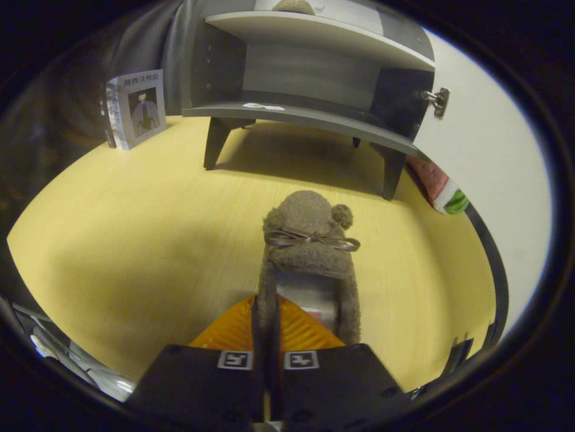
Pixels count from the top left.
- If I'm looking through this camera, how far away is the spot at [230, 96]? Use millimetres. Use a full sentence.
- Relative to the camera, the spot at [230, 96] sits at a depth of 300mm.
- If I'm looking through this camera, how far away is the book at [136, 108]? Use millimetres. Use a full sentence.
- Relative to the camera, the book at [136, 108] sits at a depth of 309mm.
- If I'm looking through this camera, how far away is the spot at [388, 227]? Use millimetres. Use a full sentence.
- Relative to the camera, the spot at [388, 227] sits at a depth of 292mm.
- If I'm looking through this camera, how far away is the table at [134, 240]? Use millimetres. Use a full sentence.
- Relative to the camera, the table at [134, 240] sits at a depth of 190mm.
- If I'm looking through this camera, how far away is the cabinet at [301, 84]? Use millimetres. Use a full sentence.
- Relative to the camera, the cabinet at [301, 84] sits at a depth of 405mm.
